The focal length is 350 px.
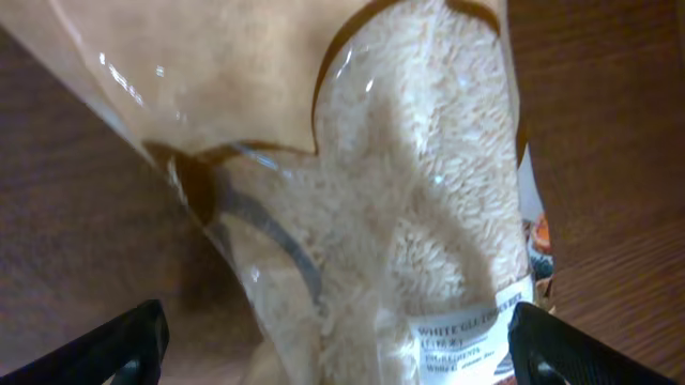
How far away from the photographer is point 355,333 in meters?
0.089

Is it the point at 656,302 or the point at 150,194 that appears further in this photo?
the point at 656,302

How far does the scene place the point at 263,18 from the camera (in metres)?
0.097

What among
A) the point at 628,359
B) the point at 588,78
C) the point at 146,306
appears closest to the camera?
the point at 628,359

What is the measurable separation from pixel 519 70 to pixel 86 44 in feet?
0.472

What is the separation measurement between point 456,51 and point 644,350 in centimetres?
16.3

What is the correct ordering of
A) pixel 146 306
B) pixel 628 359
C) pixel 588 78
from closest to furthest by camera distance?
pixel 628 359, pixel 146 306, pixel 588 78

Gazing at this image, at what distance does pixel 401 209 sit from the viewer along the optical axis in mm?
97

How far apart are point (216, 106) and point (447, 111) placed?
0.068 meters

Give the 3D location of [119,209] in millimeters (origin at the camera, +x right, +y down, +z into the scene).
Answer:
(-63, 5, 99)

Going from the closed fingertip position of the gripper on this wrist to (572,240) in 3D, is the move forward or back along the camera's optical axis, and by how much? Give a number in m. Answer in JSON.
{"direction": "forward", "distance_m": 0.048}

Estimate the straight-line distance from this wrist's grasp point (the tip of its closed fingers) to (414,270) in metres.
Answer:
0.025

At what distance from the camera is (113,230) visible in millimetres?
99

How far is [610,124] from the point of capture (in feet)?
0.478

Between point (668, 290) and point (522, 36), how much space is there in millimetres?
136

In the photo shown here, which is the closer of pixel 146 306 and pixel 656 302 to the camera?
pixel 146 306

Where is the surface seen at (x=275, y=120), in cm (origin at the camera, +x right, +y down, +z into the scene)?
(-1.8, -2.0, 10.0)

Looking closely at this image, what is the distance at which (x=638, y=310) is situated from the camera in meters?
0.155

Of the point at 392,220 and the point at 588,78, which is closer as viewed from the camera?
the point at 392,220

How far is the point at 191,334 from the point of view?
0.346 ft

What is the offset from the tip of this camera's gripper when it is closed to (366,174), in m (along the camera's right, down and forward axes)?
(0.008, -0.039, 0.001)

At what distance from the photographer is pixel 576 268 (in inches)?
5.68

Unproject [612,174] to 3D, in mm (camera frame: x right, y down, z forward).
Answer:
(117, -7, 147)

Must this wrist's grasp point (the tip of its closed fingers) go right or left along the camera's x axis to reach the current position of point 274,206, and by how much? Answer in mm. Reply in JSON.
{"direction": "left", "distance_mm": 17}

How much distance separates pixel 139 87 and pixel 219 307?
69 mm

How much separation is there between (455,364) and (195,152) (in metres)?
0.096

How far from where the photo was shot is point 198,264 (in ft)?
0.346
